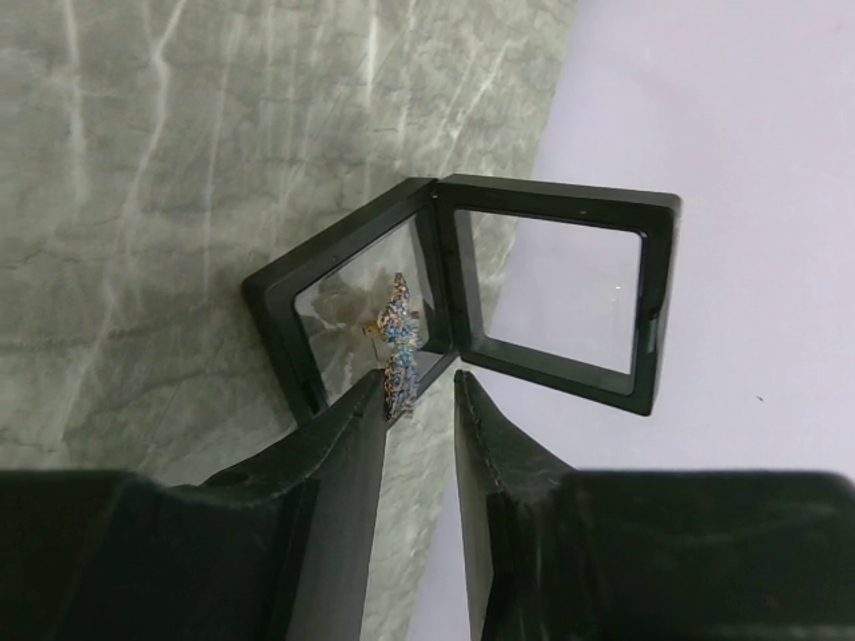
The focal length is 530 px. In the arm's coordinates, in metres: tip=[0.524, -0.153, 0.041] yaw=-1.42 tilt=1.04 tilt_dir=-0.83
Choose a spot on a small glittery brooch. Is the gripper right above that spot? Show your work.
Small glittery brooch: pixel (398, 341)
Where the gripper would land: (393, 373)
Error right in the image ≈ 0.008 m
Error up in the image ≈ 0.006 m
Image right, in the arm's axes = (cos(yaw), sin(yaw)) = (cos(-1.42), sin(-1.42)) = (0.150, -0.989)
Image up, in the arm's axes = (-sin(yaw), cos(yaw)) = (0.989, 0.150)
Move = error right * image right + error up * image up = 0.008 * (0.150, -0.989) + 0.006 * (0.989, 0.150) = (0.007, -0.007) m
Target = tip + move = (0.524, -0.153) + (0.007, -0.007) = (0.531, -0.160) m
Length of the move = sqrt(0.007^2 + (-0.007)^2) = 0.010 m
Lined up (within 0.02 m)? 0.010 < 0.02, so yes
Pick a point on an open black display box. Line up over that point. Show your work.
Open black display box: pixel (287, 314)
Where the gripper would land: (393, 373)
Error right in the image ≈ -0.029 m
Error up in the image ≈ 0.027 m
Image right, in the arm's axes = (cos(yaw), sin(yaw)) = (cos(-1.42), sin(-1.42)) = (0.150, -0.989)
Image up, in the arm's axes = (-sin(yaw), cos(yaw)) = (0.989, 0.150)
Move = error right * image right + error up * image up = -0.029 * (0.150, -0.989) + 0.027 * (0.989, 0.150) = (0.022, 0.033) m
Target = tip + move = (0.524, -0.153) + (0.022, 0.033) = (0.546, -0.120) m
Length of the move = sqrt(0.022^2 + 0.033^2) = 0.040 m
Lined up before the move (within 0.02 m)? 0.040 >= 0.02, so no
